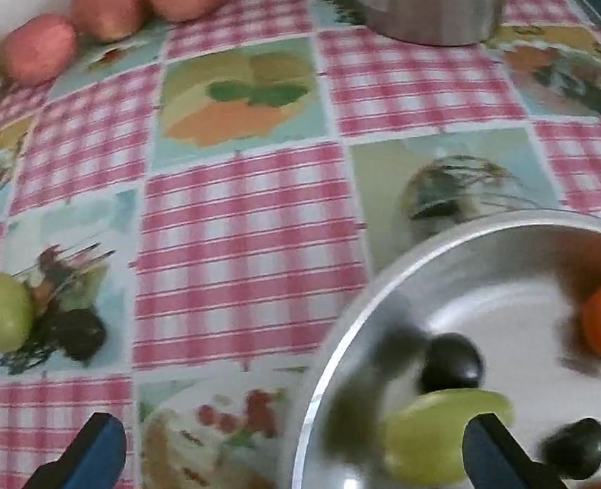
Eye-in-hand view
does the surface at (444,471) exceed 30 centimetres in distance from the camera no
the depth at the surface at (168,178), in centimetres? 25.6 centimetres
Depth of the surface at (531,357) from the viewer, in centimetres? 17.5 centimetres
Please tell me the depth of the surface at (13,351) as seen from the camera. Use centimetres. 21.7 centimetres
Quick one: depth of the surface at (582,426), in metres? 0.141 metres
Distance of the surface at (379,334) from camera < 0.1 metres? no
